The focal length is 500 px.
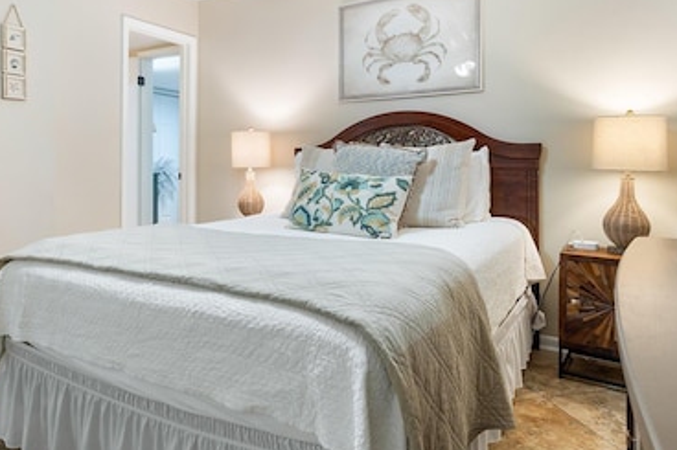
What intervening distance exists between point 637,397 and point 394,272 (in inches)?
40.0

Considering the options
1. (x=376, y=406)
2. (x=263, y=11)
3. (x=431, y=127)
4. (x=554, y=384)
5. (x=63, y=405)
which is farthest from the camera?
(x=263, y=11)

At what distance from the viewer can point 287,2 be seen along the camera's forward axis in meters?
3.67

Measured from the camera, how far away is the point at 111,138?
355 cm

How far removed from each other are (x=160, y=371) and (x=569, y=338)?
2061 mm

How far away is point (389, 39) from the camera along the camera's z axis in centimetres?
329

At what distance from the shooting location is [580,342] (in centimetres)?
262

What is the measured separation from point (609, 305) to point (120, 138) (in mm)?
3288

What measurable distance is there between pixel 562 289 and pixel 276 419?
1.87 metres

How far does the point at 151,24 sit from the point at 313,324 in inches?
136

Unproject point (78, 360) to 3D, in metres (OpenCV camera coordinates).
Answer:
(-0.84, 0.43, 1.60)

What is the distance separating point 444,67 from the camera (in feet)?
10.4

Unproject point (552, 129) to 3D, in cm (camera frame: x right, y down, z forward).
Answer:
(122, -57, 291)

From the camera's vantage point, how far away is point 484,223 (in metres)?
2.74

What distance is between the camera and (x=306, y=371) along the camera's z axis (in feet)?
3.89

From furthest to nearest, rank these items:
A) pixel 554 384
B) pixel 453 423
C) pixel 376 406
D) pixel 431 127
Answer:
pixel 431 127
pixel 554 384
pixel 453 423
pixel 376 406

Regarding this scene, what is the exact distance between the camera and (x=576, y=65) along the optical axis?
281cm

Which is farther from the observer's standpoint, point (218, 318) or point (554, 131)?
point (554, 131)

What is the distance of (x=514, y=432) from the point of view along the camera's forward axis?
2.17 metres

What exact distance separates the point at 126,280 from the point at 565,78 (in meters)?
2.56

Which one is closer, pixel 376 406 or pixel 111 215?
pixel 376 406

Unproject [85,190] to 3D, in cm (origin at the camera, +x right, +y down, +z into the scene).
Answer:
(-182, -26, 343)

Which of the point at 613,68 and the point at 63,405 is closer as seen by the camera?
the point at 63,405
